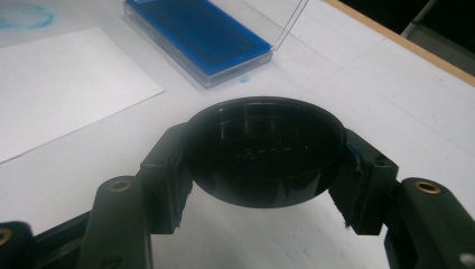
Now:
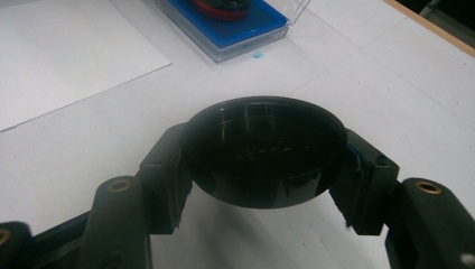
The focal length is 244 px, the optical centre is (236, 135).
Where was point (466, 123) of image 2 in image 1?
[442, 135]
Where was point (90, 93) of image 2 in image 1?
[89, 121]
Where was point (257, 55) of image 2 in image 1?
[244, 80]
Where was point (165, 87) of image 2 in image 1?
[158, 113]
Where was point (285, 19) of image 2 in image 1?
[269, 45]
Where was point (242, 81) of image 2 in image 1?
hidden
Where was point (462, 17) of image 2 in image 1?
[444, 32]
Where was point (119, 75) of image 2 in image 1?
[116, 104]
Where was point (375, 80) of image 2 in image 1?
[356, 98]
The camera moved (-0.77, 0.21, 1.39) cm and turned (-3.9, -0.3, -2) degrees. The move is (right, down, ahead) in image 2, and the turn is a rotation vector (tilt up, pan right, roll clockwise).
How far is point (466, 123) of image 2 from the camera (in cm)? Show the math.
Same point in image 1: (442, 135)
Lens distortion: small
Corrected for the turn = (442, 135) rotated by (3.9, 0.3, 2) degrees = (445, 126)
Shift in x = 445 - 466 = -21 px
Pixels from centre = 445 - 236 = 209 px
Depth = (focal length × move right - pixels from centre × move ahead) / shift = (244 × (-0.77) - 209 × 1.39) / (-21) = (-187.88 - 290.51) / (-21) = -478.39 / (-21) = 22.8 cm
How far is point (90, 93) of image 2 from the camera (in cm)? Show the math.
Same point in image 1: (89, 121)
Lens distortion: small
Corrected for the turn = (89, 121) rotated by (3.9, 0.3, 2) degrees = (91, 99)
Shift in y = 99 - 93 = 6 px, too small to triangulate
Estimated depth ≈ 15.0 cm
